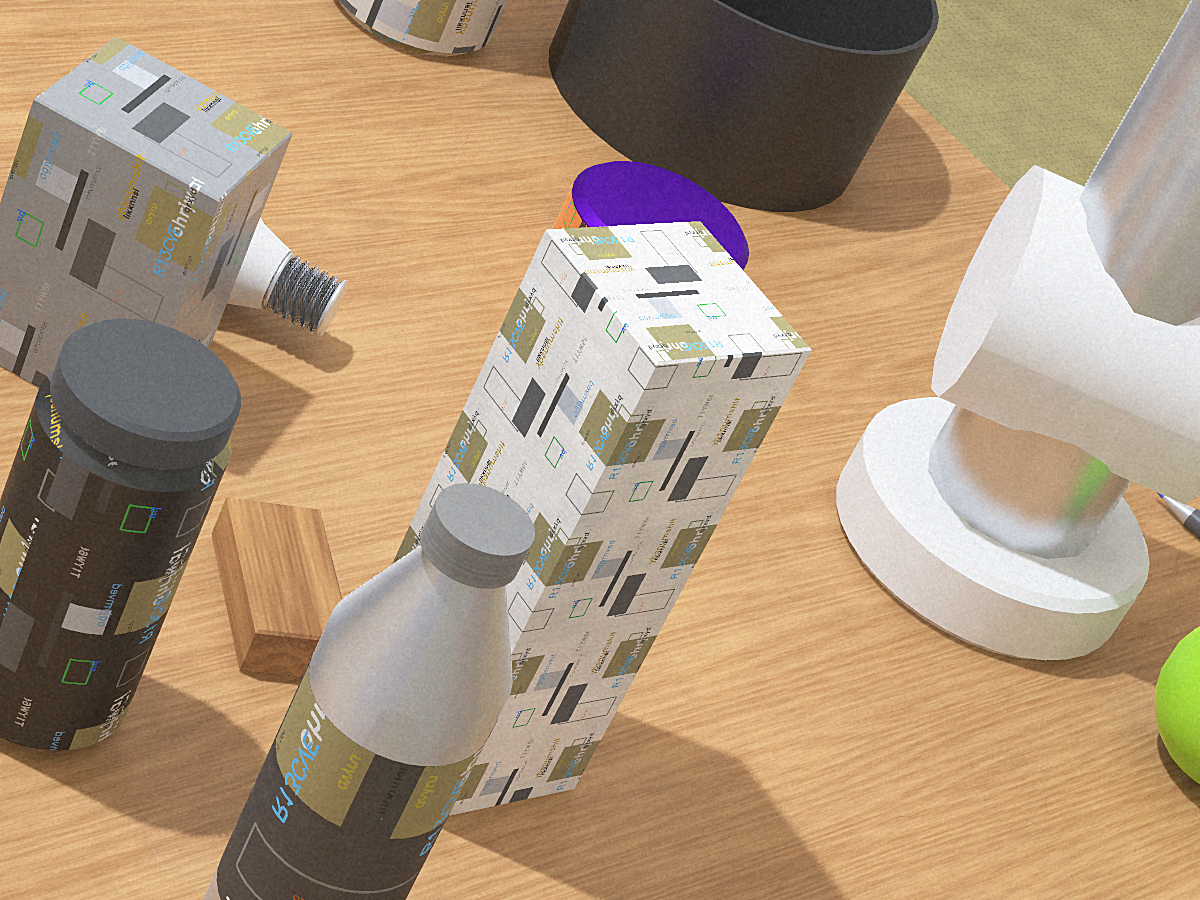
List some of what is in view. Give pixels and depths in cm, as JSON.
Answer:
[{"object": "bottle", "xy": [386, 716], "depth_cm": 82.4}, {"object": "jar", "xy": [104, 522], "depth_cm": 86.8}]

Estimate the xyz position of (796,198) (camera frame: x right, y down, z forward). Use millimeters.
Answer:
(95, -121, 1392)

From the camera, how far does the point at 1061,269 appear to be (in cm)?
110.8

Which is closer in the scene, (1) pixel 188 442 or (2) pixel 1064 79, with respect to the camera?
(1) pixel 188 442

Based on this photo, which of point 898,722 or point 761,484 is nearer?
point 898,722

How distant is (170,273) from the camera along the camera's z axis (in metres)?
1.030

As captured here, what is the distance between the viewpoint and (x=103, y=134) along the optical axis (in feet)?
3.320

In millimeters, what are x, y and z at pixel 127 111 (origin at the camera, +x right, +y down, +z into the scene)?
(-169, -121, 1029)

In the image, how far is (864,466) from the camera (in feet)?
3.912

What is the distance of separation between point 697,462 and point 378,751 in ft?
0.489

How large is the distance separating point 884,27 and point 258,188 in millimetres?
492

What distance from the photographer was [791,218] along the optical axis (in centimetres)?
139.3

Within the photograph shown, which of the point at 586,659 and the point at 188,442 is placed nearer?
the point at 188,442

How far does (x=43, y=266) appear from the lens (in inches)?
41.18

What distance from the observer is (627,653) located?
0.970 metres

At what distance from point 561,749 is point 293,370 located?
0.755ft

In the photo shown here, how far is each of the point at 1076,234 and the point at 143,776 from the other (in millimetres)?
421

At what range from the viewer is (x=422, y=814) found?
33.55 inches
